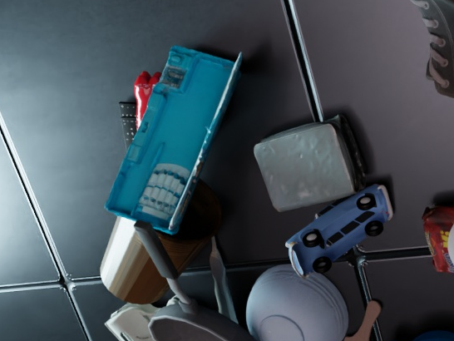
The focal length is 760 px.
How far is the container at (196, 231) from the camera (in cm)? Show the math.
Edge pixels: (203, 181), (109, 292)
Physical size ≈ 20.0 cm
Size in pixels = √((203 - 109)² + (292 - 181)²) = 145 px
Depth = focal length · physical size / size in pixels = 760 · 20.0 / 145 = 104.8 cm
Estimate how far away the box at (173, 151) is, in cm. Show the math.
Edge pixels: (207, 52), (140, 221)
Physical size ≈ 21.9 cm
Size in pixels = √((207 - 140)² + (221 - 52)²) = 182 px
Depth = focal length · physical size / size in pixels = 760 · 21.9 / 182 = 91.5 cm
